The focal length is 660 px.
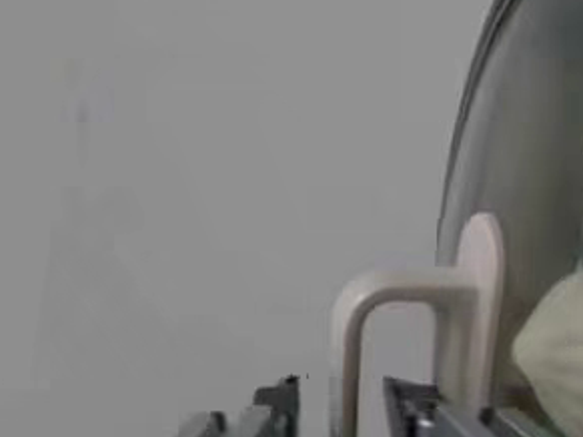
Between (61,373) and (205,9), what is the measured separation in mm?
302

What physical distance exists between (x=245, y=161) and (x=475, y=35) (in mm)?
205

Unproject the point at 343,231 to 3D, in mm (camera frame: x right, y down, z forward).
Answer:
(41, 11, 515)

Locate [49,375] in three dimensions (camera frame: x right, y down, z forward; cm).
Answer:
(-18.7, 12.1, 50.8)

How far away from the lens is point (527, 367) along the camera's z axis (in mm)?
266

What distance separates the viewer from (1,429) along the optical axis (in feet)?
1.664

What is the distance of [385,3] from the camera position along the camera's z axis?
0.516 m

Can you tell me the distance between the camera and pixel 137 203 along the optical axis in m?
0.512

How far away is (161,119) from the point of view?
51.3 centimetres

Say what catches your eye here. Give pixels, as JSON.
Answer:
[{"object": "cover", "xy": [547, 87]}]

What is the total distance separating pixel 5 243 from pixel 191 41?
8.29 inches

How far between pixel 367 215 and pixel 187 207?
0.140 meters

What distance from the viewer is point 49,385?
508mm

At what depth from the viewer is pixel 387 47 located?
1.698 ft

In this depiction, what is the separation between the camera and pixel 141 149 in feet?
1.683
